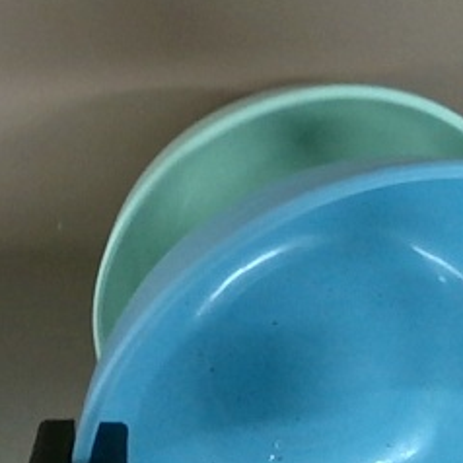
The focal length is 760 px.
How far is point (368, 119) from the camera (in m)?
0.23
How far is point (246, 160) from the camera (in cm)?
23.4
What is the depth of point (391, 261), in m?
0.18
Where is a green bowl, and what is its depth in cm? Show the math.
Pixel: (279, 146)
Edges: (102, 260), (434, 102)
Apparent span = sqrt((434 - 102)^2 + (260 - 102)^2) = 368 px
Real span ≈ 10.7 cm
Depth = focal length * real span / apparent span = 760 * 10.7 / 368 = 22.1 cm
